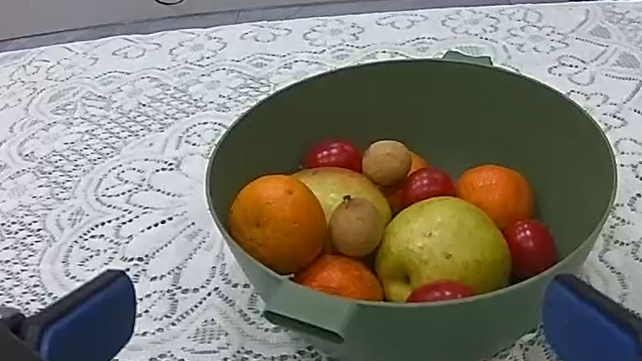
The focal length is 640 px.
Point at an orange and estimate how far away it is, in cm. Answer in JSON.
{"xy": [277, 223], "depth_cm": 27.6}
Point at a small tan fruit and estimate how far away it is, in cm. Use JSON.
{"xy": [386, 162], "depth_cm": 34.0}
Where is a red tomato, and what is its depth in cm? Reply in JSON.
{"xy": [531, 243], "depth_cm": 30.9}
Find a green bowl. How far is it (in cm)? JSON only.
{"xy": [461, 112], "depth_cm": 38.3}
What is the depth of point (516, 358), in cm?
28.8
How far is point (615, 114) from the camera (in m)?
0.466
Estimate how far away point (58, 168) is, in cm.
46.9
